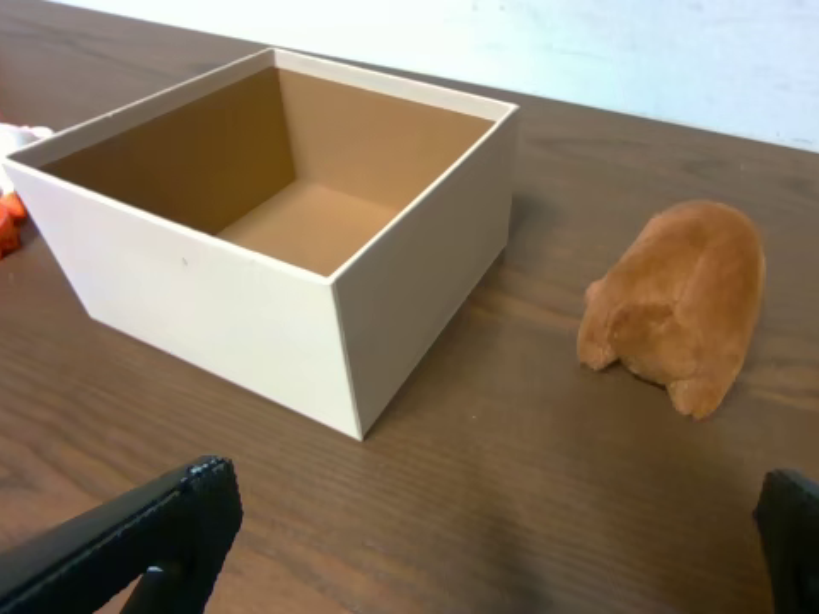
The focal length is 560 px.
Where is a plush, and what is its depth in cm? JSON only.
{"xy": [671, 316], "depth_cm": 26.5}
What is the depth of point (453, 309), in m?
0.333
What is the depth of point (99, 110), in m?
0.515
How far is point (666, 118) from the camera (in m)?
0.571
